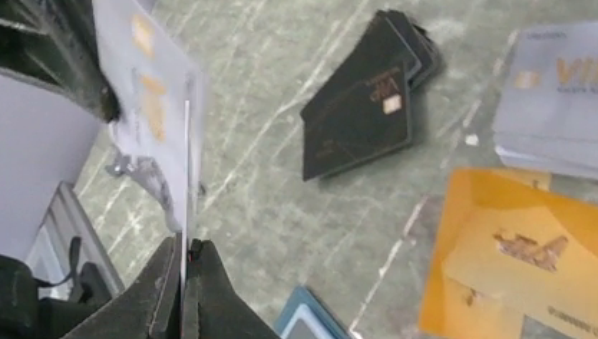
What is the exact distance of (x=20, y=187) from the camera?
0.774 meters

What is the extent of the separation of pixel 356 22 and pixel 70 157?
49.8cm

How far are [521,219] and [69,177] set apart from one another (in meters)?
0.647

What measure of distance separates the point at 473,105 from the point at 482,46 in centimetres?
3.4

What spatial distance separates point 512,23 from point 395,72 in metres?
0.068

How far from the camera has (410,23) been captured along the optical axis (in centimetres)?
38.6

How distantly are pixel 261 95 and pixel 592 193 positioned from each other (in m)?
0.275

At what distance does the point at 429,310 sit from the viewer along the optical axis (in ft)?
1.057

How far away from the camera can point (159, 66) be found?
0.161m

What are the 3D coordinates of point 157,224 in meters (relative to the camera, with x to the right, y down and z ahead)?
(-0.132, 0.051, 0.567)

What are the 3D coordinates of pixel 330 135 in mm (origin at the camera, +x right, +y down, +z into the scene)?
(19, -21, 403)

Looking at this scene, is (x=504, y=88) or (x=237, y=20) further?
(x=237, y=20)

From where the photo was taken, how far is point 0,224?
0.783 meters

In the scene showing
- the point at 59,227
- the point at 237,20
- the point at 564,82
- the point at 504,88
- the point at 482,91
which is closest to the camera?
the point at 564,82

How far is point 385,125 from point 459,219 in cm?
7.4

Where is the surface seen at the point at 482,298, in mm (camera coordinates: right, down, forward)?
(84, 60, 303)

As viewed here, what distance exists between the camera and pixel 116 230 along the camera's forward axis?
24.87 inches

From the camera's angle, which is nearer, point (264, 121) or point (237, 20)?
point (264, 121)

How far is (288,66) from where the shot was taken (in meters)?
0.483

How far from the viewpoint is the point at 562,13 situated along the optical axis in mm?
320

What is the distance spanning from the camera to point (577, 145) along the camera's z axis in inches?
11.00

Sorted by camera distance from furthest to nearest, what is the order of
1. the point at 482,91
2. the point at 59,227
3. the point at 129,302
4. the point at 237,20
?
the point at 59,227 → the point at 237,20 → the point at 482,91 → the point at 129,302

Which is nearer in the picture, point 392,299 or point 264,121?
point 392,299
